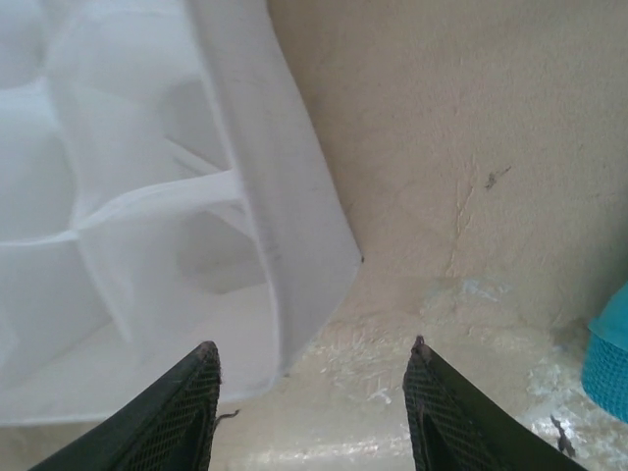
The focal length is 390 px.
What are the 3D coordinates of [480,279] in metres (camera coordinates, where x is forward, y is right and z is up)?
(0.200, 0.087, -0.024)

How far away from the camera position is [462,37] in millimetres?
187

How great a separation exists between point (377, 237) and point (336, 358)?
77mm

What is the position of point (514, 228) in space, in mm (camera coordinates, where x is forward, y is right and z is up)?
(192, 101, 3)

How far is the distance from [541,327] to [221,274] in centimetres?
17.5

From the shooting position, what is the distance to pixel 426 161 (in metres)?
0.20

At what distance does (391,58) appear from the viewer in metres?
0.20

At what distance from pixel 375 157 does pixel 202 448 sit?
161mm

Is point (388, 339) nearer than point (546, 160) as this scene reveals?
No

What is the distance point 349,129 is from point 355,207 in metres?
0.04

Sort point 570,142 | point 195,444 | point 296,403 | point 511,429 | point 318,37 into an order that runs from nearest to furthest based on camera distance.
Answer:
1. point 511,429
2. point 195,444
3. point 570,142
4. point 318,37
5. point 296,403

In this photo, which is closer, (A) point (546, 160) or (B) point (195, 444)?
(B) point (195, 444)

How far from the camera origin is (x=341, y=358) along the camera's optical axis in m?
0.23

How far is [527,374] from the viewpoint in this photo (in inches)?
7.84

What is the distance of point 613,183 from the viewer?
0.582 ft

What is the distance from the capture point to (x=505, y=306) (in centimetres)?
19.8

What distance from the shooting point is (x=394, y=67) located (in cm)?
19.8

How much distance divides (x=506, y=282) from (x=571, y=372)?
0.181 ft

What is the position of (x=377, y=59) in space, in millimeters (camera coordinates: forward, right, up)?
(200, 34, 90)

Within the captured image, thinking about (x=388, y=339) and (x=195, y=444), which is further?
(x=388, y=339)

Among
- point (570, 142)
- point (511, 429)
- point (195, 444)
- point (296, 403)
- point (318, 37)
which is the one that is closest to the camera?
point (511, 429)

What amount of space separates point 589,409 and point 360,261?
0.14m

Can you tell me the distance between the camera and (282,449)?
9.77 inches
